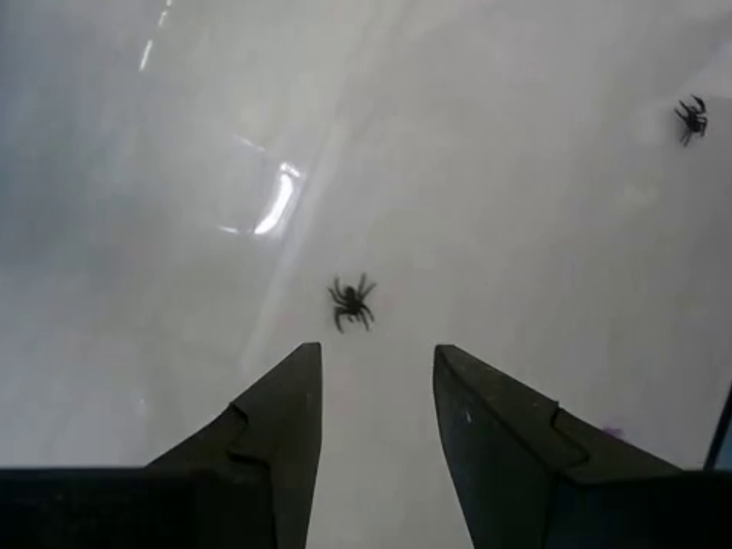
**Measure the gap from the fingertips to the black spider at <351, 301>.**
17.0 cm

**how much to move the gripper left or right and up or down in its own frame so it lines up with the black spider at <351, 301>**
left 0.2 cm and down 5.1 cm

